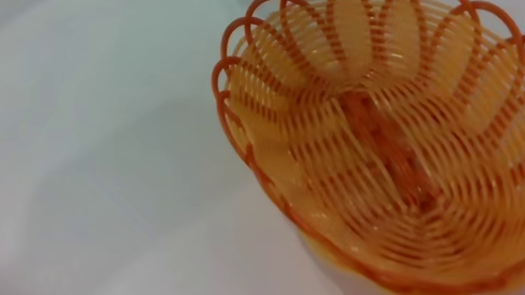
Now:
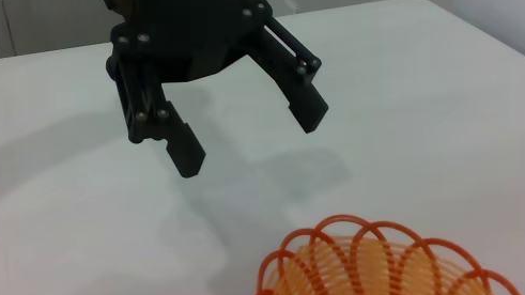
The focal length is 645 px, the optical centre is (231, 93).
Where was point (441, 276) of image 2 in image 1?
[425, 19]
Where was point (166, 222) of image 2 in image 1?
[139, 23]
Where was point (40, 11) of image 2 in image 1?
out of view
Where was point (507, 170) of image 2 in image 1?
out of view
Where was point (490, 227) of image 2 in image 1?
out of view
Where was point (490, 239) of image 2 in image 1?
out of view
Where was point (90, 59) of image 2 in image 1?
out of view
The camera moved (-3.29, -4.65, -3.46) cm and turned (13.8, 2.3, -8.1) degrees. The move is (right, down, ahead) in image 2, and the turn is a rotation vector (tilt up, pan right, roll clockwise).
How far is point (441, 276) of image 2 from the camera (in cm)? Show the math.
Same point in image 1: (425, 19)
Lens distortion: small
Corrected for the turn = (425, 19) rotated by (-13.8, -2.3, 8.1) degrees = (396, 201)
Shift in y = 201 - 276 = -75 px
Pixels from centre = 201 - 93 = 108 px
Depth = (focal length * move down - pixels from centre * move ahead) / shift = (645 * (-4.65) - 108 * (-3.46)) / (-75) = (-2999.25 - (-373.68)) / (-75) = -2625.57 / (-75) = 35.0 cm
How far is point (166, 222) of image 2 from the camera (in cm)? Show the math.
Same point in image 1: (139, 23)
Lens distortion: small
Corrected for the turn = (139, 23) rotated by (-13.8, -2.3, 8.1) degrees = (112, 164)
Shift in y = 164 - 222 = -58 px
Pixels from centre = 164 - 93 = 71 px
Depth = (focal length * move down - pixels from centre * move ahead) / shift = (645 * (-4.65) - 71 * (-3.46)) / (-58) = (-2999.25 - (-245.66)) / (-58) = -2753.59 / (-58) = 47.5 cm
